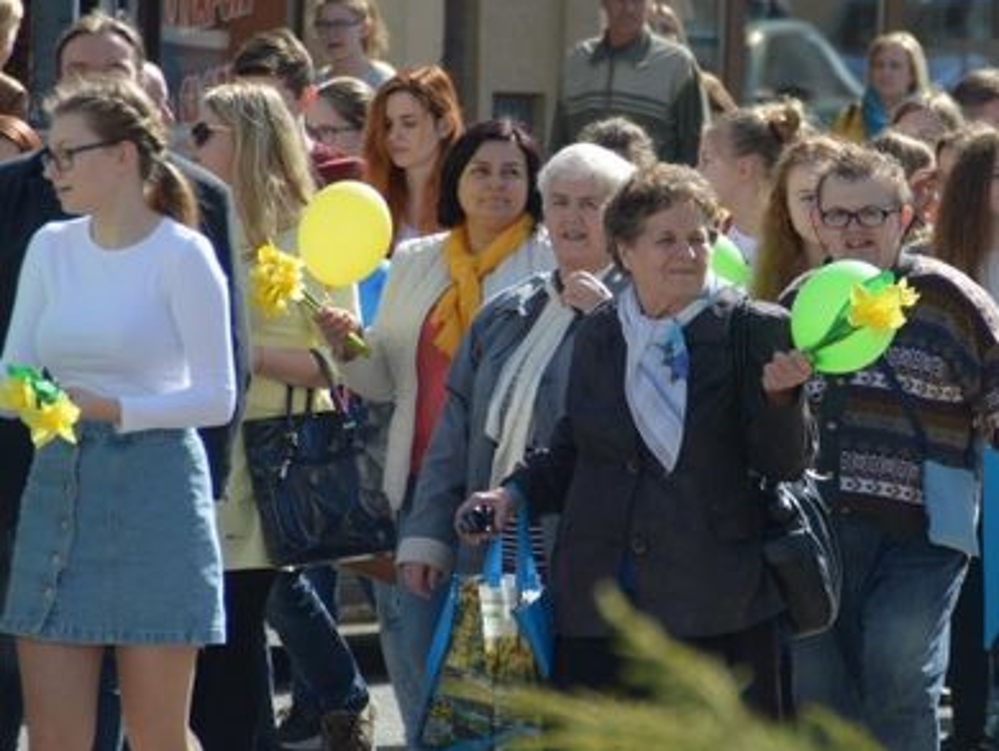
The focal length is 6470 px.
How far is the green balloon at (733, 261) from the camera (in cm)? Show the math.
Opposite edges: (714, 241), (747, 286)
True size ≈ 14.0 cm
Size in the image = √((747 − 714)² + (286 − 241)²) = 56 px
Distance = focal length × true size / size in the image = 6470 × 14.0 / 56 = 1617.5 cm
